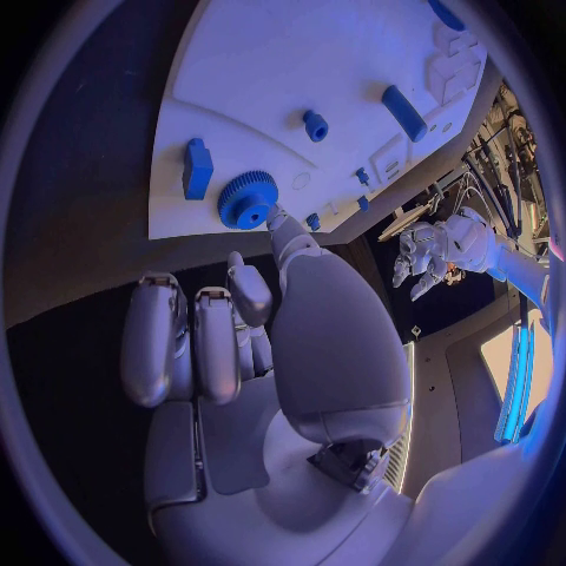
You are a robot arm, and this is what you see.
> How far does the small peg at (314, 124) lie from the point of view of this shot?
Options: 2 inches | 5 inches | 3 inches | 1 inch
3 inches
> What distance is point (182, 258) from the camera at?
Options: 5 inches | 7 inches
7 inches
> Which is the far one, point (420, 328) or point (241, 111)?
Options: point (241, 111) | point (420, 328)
point (420, 328)
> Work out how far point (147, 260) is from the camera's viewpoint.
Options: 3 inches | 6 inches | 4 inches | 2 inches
6 inches
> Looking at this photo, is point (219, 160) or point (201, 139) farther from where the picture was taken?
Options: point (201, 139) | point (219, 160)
point (219, 160)
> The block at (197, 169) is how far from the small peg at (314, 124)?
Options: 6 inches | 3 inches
3 inches
